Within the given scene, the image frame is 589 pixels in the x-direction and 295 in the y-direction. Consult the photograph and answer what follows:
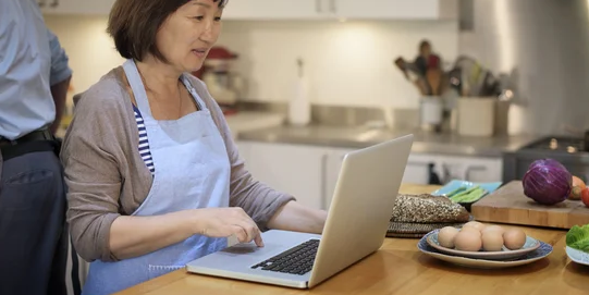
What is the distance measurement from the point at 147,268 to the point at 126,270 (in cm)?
5

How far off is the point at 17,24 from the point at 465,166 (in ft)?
6.47

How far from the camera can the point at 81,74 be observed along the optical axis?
4.79 meters

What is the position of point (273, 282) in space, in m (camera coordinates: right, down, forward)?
(-0.04, 0.26, 1.72)

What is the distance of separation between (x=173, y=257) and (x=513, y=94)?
253 cm

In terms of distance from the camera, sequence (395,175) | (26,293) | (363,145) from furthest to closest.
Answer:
(363,145) > (26,293) > (395,175)

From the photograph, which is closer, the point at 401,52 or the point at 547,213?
the point at 547,213

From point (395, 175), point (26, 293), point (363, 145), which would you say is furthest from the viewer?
point (363, 145)

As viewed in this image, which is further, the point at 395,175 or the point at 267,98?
the point at 267,98

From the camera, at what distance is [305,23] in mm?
4552

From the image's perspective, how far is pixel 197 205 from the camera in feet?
6.99

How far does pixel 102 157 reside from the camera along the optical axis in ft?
6.48

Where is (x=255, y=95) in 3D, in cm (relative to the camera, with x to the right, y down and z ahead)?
(-21, -27, 475)

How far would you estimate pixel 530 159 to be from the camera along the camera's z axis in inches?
141

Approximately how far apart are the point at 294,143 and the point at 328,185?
247 millimetres

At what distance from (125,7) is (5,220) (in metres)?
0.73

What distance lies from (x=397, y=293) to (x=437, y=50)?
107 inches

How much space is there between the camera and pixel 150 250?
201 centimetres

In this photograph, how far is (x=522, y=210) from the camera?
2283 millimetres

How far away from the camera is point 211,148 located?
7.26 ft

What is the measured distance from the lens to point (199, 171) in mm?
2137

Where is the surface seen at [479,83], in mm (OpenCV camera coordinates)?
(852, -296, 4165)
